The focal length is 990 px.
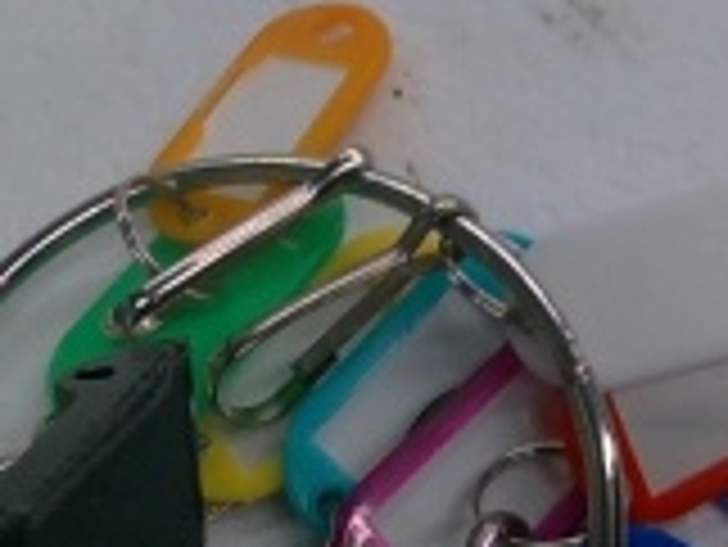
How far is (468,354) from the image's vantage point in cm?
12.4

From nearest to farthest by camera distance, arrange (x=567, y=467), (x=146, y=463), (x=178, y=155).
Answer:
1. (x=146, y=463)
2. (x=567, y=467)
3. (x=178, y=155)

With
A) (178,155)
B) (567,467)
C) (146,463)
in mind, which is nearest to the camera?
(146,463)

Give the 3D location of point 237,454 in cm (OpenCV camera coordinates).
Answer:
(-1.5, 2.3, 12.2)

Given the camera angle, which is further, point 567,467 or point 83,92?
point 83,92

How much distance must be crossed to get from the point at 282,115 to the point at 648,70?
58 millimetres

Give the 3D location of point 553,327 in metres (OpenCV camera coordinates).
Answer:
(0.022, 0.006, 0.110)

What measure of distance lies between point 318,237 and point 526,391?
1.30 inches

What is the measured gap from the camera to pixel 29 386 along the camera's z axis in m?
0.129

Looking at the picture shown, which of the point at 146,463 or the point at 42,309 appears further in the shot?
the point at 42,309

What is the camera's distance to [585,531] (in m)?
0.111

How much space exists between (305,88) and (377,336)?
0.041 meters

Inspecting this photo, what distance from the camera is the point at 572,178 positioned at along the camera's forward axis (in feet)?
0.471

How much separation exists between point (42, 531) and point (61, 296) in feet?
0.239

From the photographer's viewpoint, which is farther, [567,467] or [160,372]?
[567,467]

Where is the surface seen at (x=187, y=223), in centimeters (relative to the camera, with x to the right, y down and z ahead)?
(-2.3, -0.6, 13.1)

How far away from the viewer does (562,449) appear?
117mm

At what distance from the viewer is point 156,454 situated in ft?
0.274

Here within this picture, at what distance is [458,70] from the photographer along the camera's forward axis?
0.153 meters

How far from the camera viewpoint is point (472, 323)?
0.410 ft

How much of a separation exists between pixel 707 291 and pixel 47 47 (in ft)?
0.338

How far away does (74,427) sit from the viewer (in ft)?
0.253
